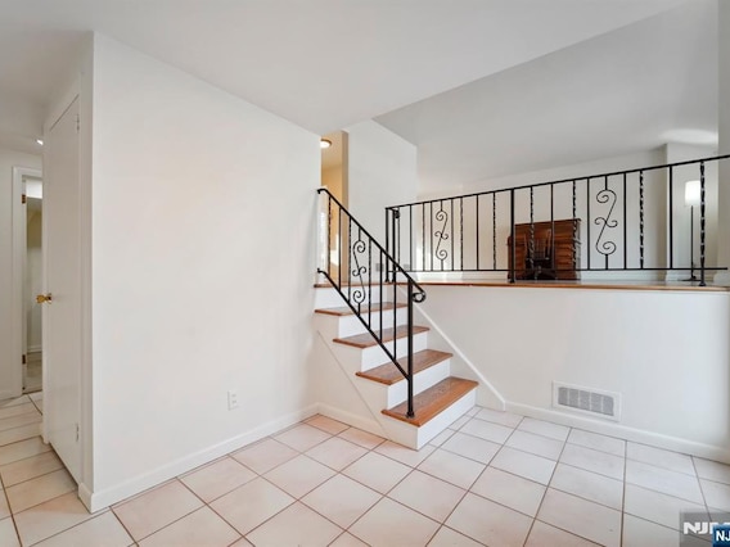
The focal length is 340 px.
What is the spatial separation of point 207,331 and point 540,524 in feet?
6.74

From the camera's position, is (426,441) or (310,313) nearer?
(426,441)

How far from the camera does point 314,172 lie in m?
2.92

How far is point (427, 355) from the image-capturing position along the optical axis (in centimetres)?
314

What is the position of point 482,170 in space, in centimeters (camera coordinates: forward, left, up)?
(628, -213, 190)

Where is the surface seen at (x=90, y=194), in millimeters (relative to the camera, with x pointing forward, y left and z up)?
(1633, 1399, 401)

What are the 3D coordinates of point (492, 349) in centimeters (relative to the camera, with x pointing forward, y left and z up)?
(298, -110, -67)

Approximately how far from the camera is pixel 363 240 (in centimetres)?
394

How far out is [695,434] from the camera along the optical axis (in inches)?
89.0

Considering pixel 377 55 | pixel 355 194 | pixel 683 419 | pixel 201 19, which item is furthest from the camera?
pixel 355 194

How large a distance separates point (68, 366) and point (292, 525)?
62.2 inches

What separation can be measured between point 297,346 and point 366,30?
218 cm

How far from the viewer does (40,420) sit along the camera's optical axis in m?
2.63

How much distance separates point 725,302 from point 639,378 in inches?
26.8

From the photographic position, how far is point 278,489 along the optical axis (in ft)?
5.96

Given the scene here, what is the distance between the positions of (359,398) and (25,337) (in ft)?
11.3

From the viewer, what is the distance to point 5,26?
5.09 feet

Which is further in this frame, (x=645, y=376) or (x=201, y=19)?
(x=645, y=376)

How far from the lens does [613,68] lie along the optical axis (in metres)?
3.14

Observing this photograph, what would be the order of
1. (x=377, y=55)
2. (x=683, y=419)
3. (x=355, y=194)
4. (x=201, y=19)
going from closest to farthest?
(x=201, y=19) < (x=377, y=55) < (x=683, y=419) < (x=355, y=194)

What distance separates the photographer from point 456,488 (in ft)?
6.08

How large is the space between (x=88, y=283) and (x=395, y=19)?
2.03m

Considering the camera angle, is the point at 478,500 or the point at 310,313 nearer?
the point at 478,500
